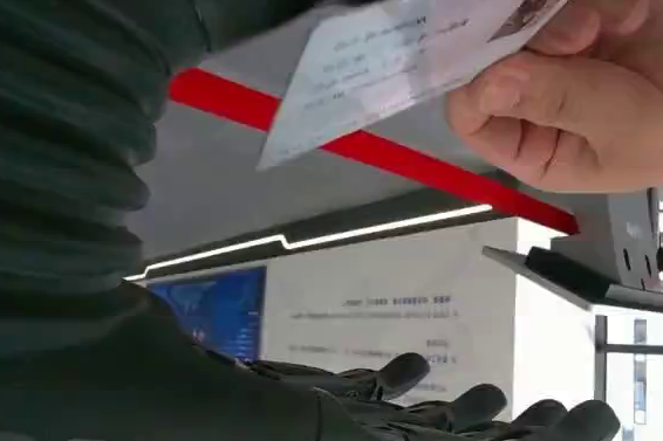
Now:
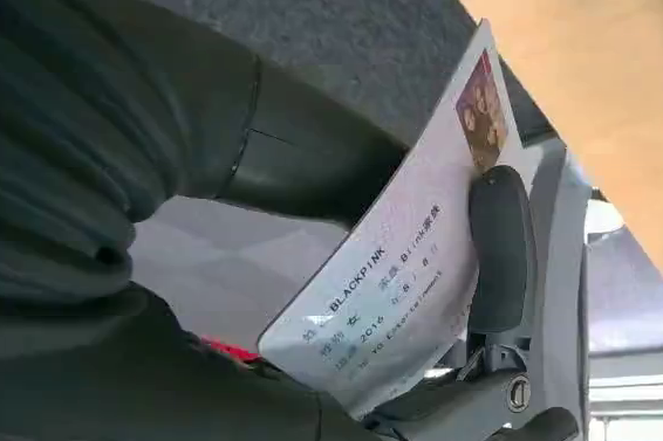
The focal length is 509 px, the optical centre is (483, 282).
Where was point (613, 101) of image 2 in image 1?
out of view
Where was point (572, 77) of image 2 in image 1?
out of view
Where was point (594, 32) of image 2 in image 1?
out of view
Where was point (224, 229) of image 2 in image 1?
[269, 57]
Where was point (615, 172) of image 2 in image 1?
out of view
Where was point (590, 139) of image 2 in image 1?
out of view
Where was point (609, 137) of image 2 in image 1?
out of view
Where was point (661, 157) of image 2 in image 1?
out of view
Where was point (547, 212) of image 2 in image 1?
out of view
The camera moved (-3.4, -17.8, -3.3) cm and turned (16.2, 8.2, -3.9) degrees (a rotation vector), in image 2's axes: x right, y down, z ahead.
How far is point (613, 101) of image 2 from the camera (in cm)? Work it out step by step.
Same point in image 1: out of view, so can't triangulate
Estimated depth ~ 28.0 cm
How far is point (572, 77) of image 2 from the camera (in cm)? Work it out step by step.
Same point in image 1: out of view, so can't triangulate
Estimated depth ~ 26.8 cm
